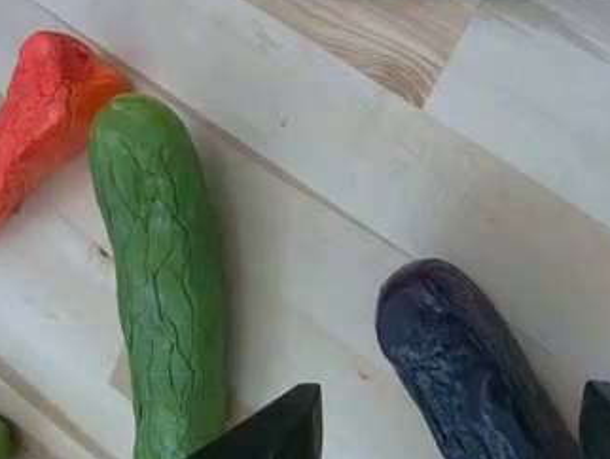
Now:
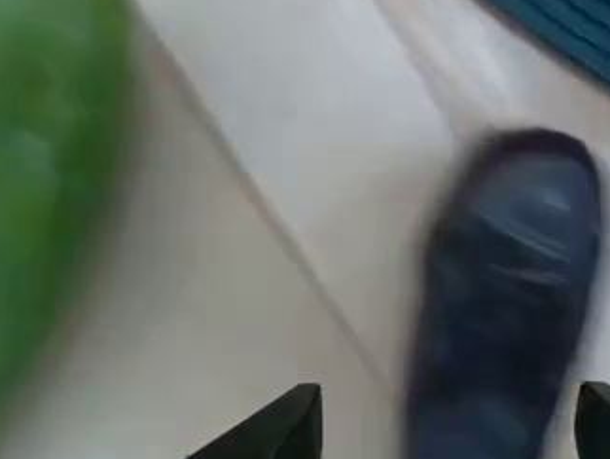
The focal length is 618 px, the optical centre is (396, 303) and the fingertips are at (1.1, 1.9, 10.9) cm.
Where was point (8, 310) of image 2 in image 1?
[191, 292]
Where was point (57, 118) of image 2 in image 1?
[161, 189]
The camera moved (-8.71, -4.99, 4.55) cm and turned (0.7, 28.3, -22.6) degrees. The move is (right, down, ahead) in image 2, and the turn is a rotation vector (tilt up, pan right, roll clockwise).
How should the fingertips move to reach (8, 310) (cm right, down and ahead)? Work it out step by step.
Same point in image 1: (191, 292)
Lens distortion: small
Without the rotation = (191, 292) rotated by (-0.7, -28.3, 22.6) degrees = (-217, 115)
Parallax in x = -217 − 8 = -225 px
Pixels from centre = -217 − 396 = -613 px
Depth = (focal length × move right − pixels from centre × move ahead) / parallax = (618 × (-8.71) − (-613) × 4.55) / (-225) = (-5382.78 − (-2789.15)) / (-225) = -2593.63 / (-225) = 11.5 cm
Right of the camera = (x − centre x) × depth / focal length = (8 − 396) × 11.5 / 618 = -7.2 cm
Down from the camera = (y − centre y) × depth / focal length = (310 − 303) × 11.5 / 618 = 0.1 cm
From the fingertips = (right, down, depth) − fingertips = (-7.2, 0.1, 11.5) − (1.1, 1.9, 10.9) = (-8.3, -1.8, 0.6) cm
Between the fingers? no
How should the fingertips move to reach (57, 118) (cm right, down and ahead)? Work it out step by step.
Same point in image 1: (161, 189)
Lens distortion: small
Without the rotation = (161, 189) rotated by (-0.7, -28.3, 22.6) degrees = (-202, -33)
Parallax in x = -202 − 57 = -259 px
Pixels from centre = -202 − 396 = -598 px
Depth = (focal length × move right − pixels from centre × move ahead) / parallax = (618 × (-8.71) − (-598) × 4.55) / (-259) = (-5382.78 − (-2720.9)) / (-259) = -2661.88 / (-259) = 10.3 cm
Right of the camera = (x − centre x) × depth / focal length = (57 − 396) × 10.3 / 618 = -5.7 cm
Down from the camera = (y − centre y) × depth / focal length = (118 − 303) × 10.3 / 618 = -3.1 cm
From the fingertips = (right, down, depth) − fingertips = (-5.7, -3.1, 10.3) − (1.1, 1.9, 10.9) = (-6.8, -5.0, -0.6) cm
Between the fingers? no
